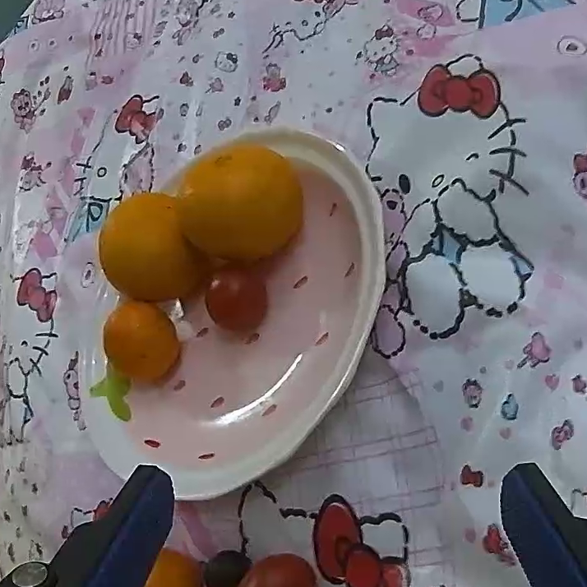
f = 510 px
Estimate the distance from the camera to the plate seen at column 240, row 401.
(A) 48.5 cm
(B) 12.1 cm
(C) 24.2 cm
(C)
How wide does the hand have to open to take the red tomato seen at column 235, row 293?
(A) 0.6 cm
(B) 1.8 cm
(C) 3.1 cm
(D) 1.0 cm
(C)
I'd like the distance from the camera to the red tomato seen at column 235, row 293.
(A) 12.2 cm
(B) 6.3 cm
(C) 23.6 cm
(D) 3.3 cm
(C)
